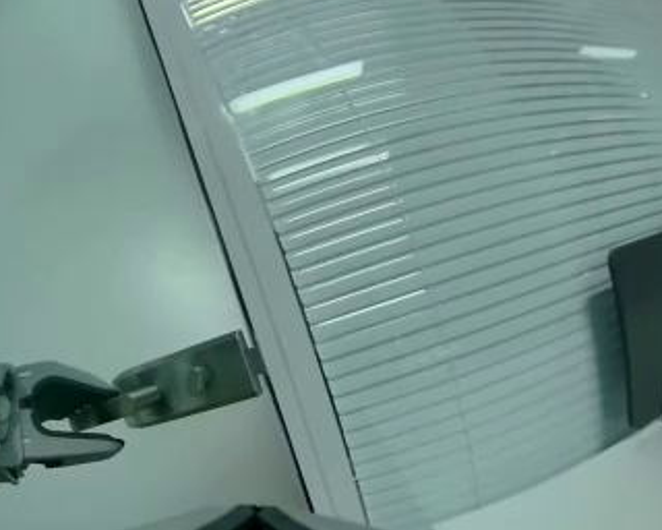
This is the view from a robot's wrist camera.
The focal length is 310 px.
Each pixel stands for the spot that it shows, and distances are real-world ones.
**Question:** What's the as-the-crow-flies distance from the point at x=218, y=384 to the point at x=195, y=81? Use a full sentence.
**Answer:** The straight-line distance between the point at x=218, y=384 and the point at x=195, y=81 is 374 millimeters.

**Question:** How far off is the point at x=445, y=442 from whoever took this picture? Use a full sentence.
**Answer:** Seen from the camera, the point at x=445, y=442 lies at a depth of 325 millimeters.

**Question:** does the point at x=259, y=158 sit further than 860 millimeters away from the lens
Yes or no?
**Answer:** No.

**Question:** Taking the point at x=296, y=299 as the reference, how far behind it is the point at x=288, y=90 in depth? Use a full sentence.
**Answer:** Along the optical axis, the point at x=288, y=90 lies beyond the point at x=296, y=299 by 55 millimeters.

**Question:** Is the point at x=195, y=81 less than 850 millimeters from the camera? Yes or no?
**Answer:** Yes.

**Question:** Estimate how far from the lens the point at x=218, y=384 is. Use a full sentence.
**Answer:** Relative to the camera, the point at x=218, y=384 sits at a depth of 275 millimeters.

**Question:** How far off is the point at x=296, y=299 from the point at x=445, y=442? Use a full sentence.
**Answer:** distance from the point at x=445, y=442 to the point at x=296, y=299 is roughly 240 millimeters

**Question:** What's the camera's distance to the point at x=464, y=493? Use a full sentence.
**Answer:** The point at x=464, y=493 appears at a camera distance of 314 millimeters.

